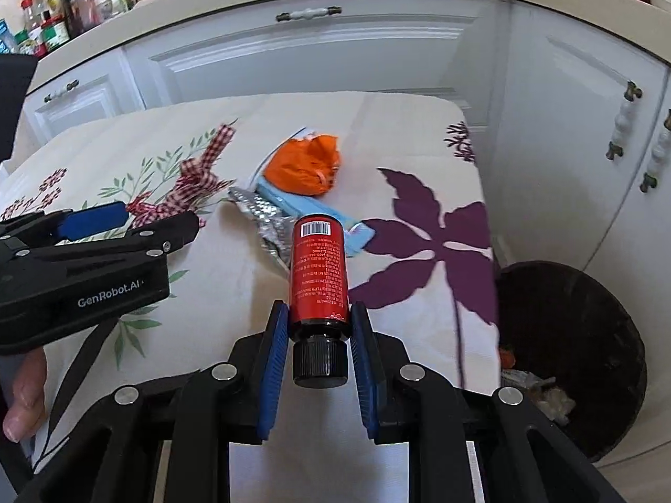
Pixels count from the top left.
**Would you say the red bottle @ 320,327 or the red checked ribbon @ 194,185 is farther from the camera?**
I think the red checked ribbon.

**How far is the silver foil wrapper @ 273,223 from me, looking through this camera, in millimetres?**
The camera is 183 mm from the silver foil wrapper @ 273,223.

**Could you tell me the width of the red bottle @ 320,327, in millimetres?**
I'd say 22 mm.

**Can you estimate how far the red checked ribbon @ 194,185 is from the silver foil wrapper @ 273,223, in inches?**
About 2.4 in.

